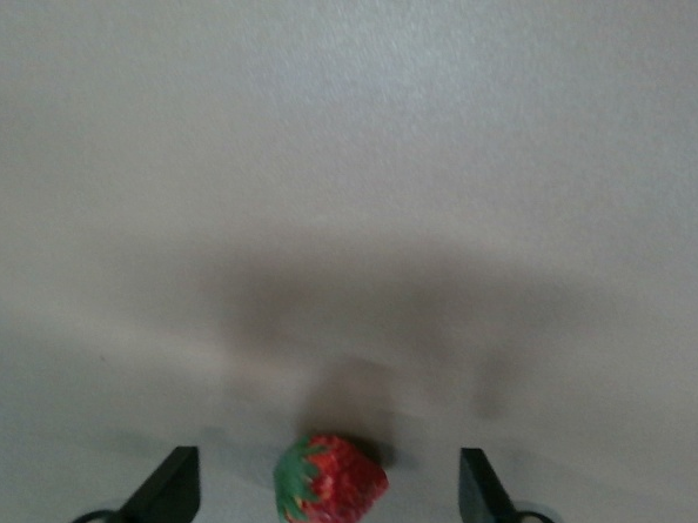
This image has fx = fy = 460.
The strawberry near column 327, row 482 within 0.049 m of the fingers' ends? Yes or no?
yes
